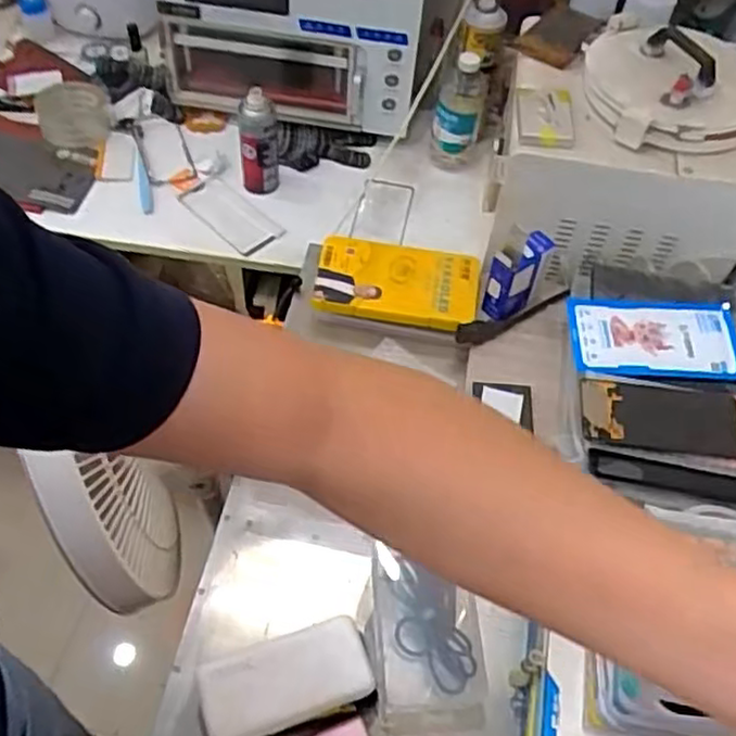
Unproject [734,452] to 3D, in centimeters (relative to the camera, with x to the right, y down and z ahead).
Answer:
(35.4, 8.1, 73.0)

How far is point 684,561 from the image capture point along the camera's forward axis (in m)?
0.294

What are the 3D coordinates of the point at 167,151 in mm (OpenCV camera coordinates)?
(-292, -316, 1104)

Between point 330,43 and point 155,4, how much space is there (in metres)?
0.249

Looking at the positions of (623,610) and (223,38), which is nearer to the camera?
(623,610)

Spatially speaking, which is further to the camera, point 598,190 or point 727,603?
point 598,190

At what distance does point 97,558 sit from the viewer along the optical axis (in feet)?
2.040

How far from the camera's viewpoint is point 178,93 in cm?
112.8

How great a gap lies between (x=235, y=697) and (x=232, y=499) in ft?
0.641

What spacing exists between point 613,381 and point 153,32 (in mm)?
835

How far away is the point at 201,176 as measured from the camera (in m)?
1.084

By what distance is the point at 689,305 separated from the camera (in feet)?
2.760

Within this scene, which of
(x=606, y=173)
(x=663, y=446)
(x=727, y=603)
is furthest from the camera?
(x=606, y=173)

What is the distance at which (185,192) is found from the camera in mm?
1091

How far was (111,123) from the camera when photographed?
3.637 feet

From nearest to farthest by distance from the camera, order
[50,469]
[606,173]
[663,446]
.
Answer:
1. [50,469]
2. [663,446]
3. [606,173]

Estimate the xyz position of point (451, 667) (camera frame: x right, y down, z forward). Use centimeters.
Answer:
(7.4, 26.6, 67.3)

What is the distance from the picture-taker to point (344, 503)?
14.20 inches

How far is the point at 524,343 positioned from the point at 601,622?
596 mm

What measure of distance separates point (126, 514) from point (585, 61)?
715 mm

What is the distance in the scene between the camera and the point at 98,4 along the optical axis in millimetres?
1136

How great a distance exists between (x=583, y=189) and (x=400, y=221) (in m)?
0.329
